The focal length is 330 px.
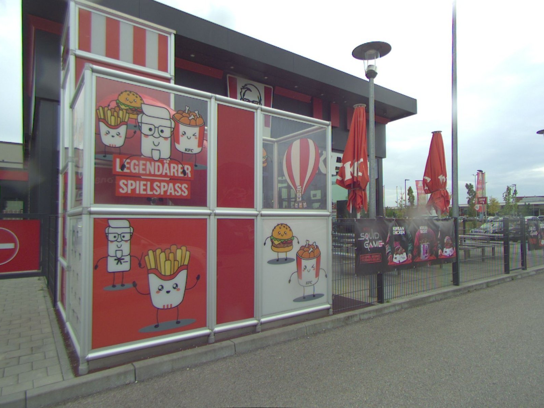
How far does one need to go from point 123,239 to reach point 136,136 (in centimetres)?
93

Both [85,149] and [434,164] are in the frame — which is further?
[434,164]

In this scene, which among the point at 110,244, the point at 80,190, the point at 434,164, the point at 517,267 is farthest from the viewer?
the point at 434,164

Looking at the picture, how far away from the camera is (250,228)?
3870 millimetres

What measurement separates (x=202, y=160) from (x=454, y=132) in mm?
5620

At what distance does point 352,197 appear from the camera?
924 cm

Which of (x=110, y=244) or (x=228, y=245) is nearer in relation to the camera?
(x=110, y=244)

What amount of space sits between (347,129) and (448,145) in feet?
9.08

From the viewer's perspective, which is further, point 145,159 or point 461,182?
point 461,182

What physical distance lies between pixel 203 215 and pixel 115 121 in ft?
3.90

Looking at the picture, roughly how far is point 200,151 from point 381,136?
14348mm

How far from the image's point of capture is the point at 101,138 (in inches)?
116

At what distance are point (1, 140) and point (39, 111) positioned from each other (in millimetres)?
38758

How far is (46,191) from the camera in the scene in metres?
8.16

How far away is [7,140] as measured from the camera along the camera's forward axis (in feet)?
123

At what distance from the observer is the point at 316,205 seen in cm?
450

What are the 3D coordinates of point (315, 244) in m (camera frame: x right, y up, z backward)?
(0.57, -0.52, -4.47)

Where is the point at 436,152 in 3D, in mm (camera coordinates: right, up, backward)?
(5684, 1718, -11832)

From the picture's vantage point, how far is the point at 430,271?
7.91m

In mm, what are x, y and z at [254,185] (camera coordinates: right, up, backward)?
(-206, 207, -3858)

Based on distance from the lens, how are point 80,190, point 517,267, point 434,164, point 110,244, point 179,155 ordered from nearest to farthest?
point 80,190
point 110,244
point 179,155
point 517,267
point 434,164

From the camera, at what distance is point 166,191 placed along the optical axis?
10.9ft

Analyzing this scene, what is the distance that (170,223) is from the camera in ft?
10.8
